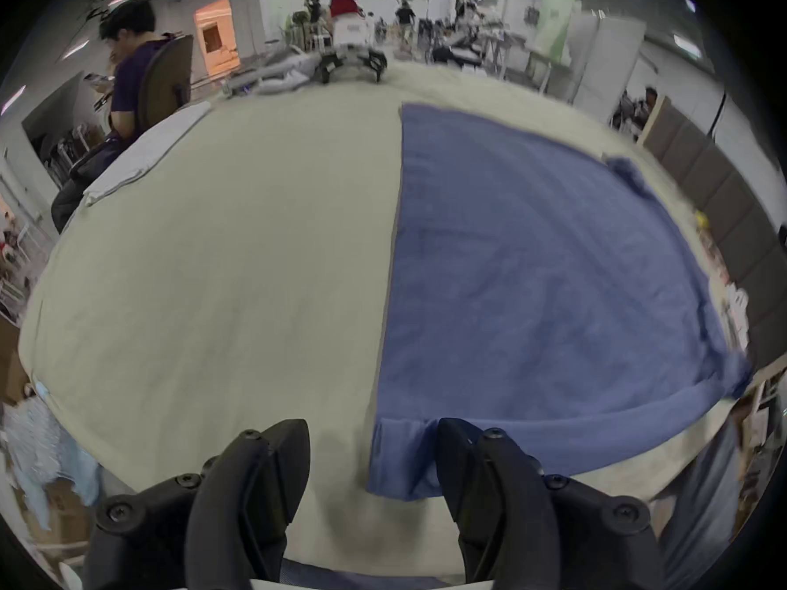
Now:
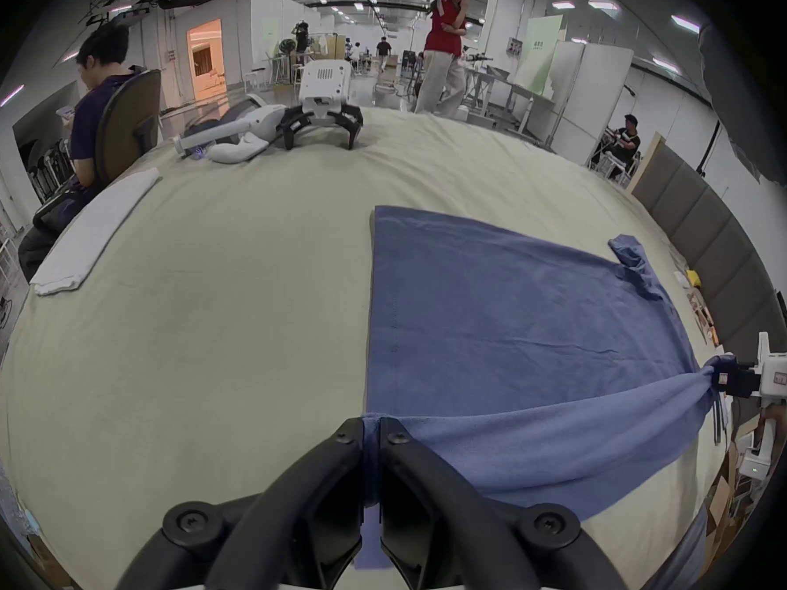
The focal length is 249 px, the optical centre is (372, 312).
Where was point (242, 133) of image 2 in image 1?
[287, 71]
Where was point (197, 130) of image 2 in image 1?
[244, 73]
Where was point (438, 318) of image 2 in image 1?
[454, 152]
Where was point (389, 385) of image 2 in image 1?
[421, 173]
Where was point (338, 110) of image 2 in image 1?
[366, 55]
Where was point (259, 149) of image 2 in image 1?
[302, 82]
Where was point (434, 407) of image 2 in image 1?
[455, 186]
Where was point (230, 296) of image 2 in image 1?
[298, 143]
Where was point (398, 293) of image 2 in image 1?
[424, 139]
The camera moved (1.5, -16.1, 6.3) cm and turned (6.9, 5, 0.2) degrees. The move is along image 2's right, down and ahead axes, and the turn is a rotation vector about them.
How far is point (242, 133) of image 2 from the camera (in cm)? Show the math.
Same point in image 1: (287, 71)
Lens distortion: too large to triangulate
Depth: about 34.9 cm
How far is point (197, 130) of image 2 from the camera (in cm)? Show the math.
Same point in image 1: (244, 73)
Lens distortion: too large to triangulate
Depth: about 34.9 cm
